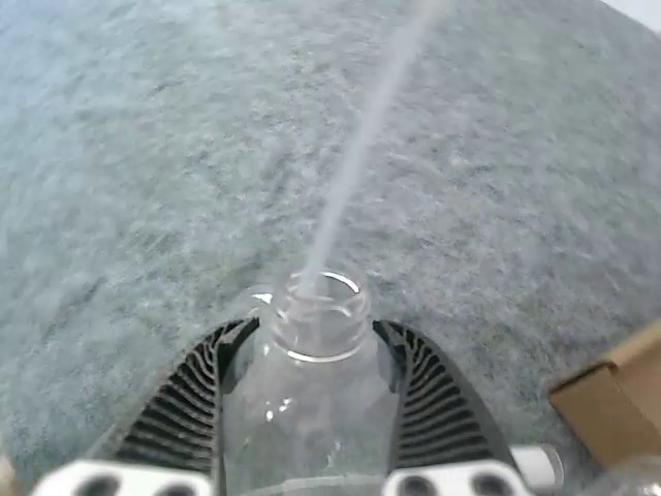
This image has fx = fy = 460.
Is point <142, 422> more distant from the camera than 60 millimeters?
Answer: Yep.
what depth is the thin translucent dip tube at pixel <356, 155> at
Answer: Roughly 27.6 centimeters.
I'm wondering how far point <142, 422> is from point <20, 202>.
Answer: Roughly 21.5 centimeters.
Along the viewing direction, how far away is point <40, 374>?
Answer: Roughly 20.3 centimeters.
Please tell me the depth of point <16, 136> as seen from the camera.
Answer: Roughly 26.9 centimeters.
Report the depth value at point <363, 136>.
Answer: Roughly 28.4 centimeters.
